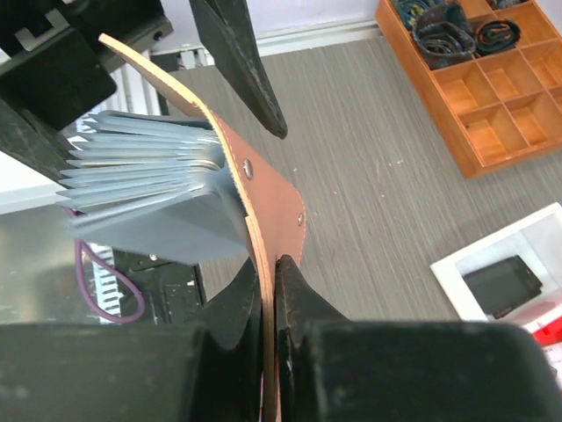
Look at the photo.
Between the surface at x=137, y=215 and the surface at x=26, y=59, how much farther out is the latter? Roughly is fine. Looks like 4 cm.
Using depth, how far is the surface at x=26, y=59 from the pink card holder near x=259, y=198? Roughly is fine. I'd say 12 cm.
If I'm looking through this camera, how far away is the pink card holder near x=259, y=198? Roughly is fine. About 12 cm from the camera.
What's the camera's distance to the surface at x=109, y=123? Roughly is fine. Close to 13 cm.
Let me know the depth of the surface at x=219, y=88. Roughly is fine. Around 62 cm.
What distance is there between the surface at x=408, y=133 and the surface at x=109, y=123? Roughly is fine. Roughly 56 cm.
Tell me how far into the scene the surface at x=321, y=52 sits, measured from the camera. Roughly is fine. I'd say 66 cm.
